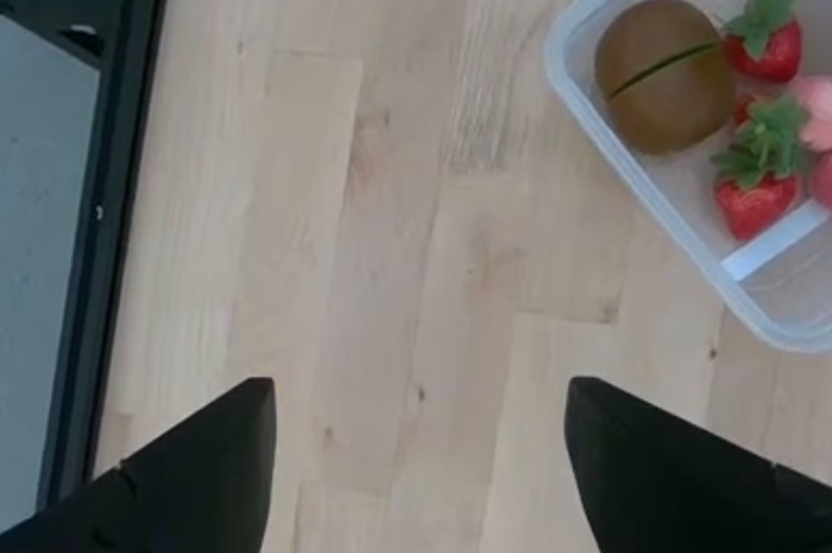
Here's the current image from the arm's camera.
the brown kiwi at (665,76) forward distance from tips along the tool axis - 20.2 cm
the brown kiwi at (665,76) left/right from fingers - right 11.3 cm
